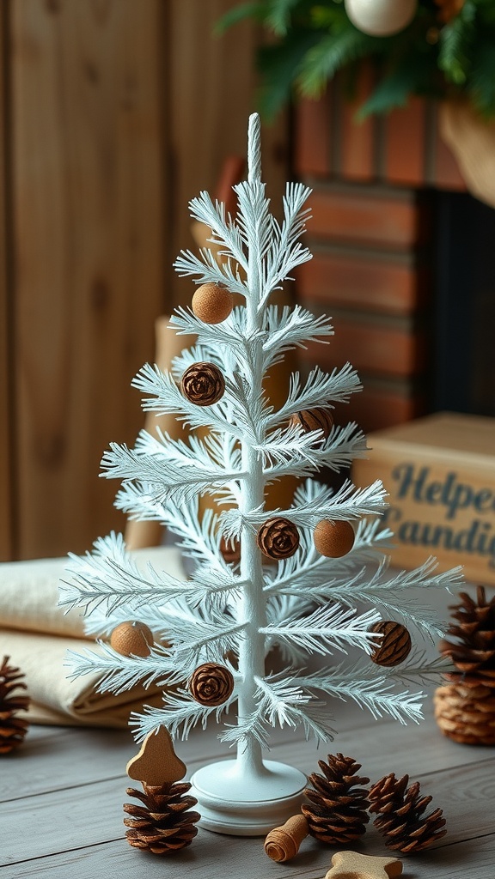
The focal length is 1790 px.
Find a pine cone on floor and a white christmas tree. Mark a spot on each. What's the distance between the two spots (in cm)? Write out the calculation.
Pine cone on floor: at (337, 802), depth ≈ 99.5 cm
White christmas tree: at (278, 547), depth ≈ 96.8 cm
Difference in the image plane ≈ 14.7 cm
Depth difference = 99.5 − 96.8 = 2.7 cm
Straight-line distance = √(difference in the image plane² + depth difference²) = √(14.7² + 2.7²) = 14.9 cm
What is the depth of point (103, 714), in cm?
112.7
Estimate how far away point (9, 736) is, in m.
1.102
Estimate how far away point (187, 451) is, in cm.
101.8
